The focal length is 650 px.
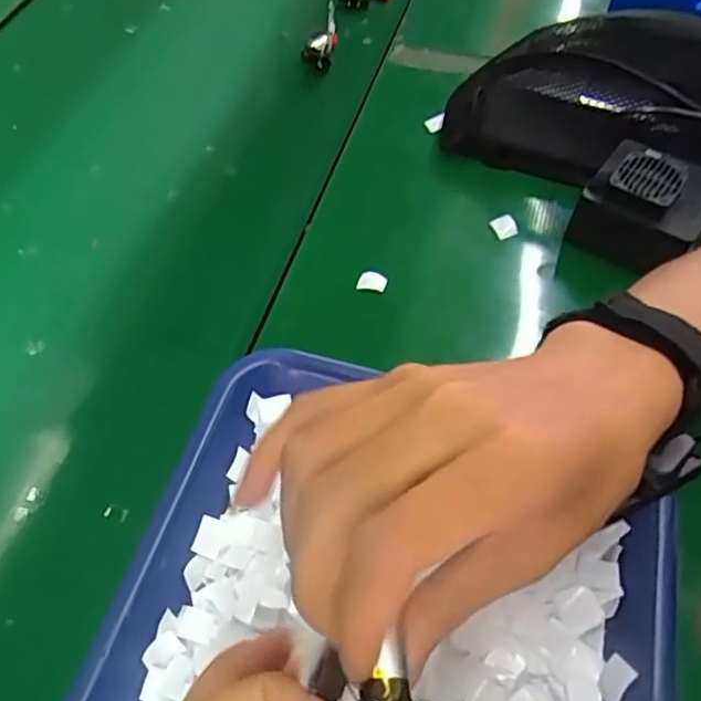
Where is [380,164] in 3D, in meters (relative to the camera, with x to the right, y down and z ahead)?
(0.024, -0.153, 0.535)

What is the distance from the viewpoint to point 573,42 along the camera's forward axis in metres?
0.533

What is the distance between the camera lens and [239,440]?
37.6cm

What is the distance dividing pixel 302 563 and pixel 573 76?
0.438m

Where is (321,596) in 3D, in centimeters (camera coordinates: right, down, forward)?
(-0.9, 7.1, 18.7)

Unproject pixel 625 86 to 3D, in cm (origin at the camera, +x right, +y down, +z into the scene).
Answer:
(19.5, -18.9, 48.0)

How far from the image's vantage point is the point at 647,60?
525mm

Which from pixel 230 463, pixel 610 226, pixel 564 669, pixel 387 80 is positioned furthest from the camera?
pixel 387 80

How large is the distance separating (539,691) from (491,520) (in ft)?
0.594

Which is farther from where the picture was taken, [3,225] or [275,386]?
[3,225]

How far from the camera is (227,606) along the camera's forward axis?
12.83 inches

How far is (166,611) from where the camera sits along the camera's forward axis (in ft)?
1.055

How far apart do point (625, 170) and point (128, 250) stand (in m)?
0.362

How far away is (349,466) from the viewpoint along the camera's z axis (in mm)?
189

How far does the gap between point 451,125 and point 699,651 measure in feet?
1.263

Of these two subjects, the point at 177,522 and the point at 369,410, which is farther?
the point at 177,522

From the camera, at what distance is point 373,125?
554 millimetres

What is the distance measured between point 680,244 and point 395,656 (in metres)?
0.355

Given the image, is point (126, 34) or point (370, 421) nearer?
point (370, 421)

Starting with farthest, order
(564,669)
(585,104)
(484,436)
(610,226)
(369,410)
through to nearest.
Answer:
(585,104) > (610,226) > (564,669) > (369,410) > (484,436)

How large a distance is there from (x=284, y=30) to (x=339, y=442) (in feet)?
1.916

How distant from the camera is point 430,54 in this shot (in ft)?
2.061

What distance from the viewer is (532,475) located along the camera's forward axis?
17.7 centimetres
